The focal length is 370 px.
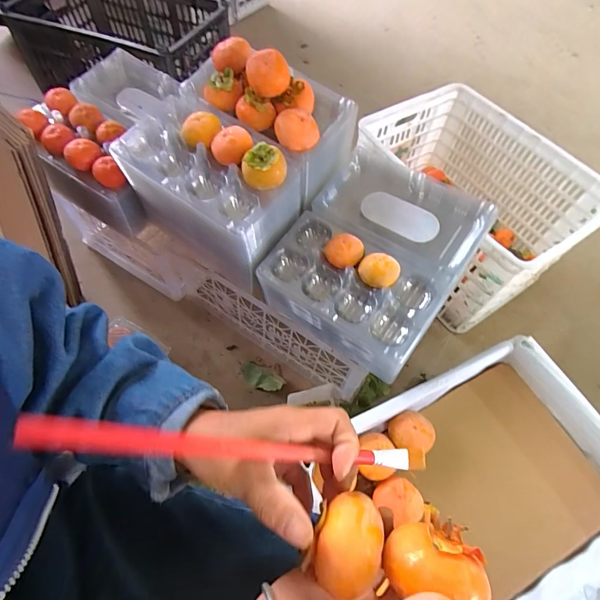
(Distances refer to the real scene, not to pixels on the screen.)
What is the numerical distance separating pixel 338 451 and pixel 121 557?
0.21 meters

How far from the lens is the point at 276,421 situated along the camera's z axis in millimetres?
256

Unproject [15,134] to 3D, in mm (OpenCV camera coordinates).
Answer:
(-419, -244, 540)

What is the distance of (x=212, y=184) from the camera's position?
0.54 meters

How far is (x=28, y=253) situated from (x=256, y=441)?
0.706 ft

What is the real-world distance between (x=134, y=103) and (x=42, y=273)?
0.58 meters

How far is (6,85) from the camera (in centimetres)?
120.6

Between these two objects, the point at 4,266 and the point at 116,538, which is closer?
the point at 4,266

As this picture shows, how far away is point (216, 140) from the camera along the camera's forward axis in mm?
518

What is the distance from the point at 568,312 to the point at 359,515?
0.89m

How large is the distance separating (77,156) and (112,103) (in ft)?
0.51

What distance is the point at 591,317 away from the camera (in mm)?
868

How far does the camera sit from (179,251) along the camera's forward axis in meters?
0.71

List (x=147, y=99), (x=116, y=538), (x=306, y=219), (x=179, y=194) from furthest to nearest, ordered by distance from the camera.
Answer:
(x=147, y=99) > (x=306, y=219) > (x=179, y=194) > (x=116, y=538)

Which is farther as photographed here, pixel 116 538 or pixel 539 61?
pixel 539 61

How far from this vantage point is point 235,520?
33.1cm

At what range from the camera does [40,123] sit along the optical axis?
63.8 cm

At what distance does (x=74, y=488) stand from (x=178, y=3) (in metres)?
1.18

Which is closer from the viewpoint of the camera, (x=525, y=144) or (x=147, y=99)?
(x=147, y=99)

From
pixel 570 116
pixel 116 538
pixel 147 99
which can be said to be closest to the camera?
pixel 116 538

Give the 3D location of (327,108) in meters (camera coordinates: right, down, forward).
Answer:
(0.044, -0.306, 0.587)

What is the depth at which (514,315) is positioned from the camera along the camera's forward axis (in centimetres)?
88.0

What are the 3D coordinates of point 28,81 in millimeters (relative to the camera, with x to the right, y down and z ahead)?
(-930, -750, 1256)
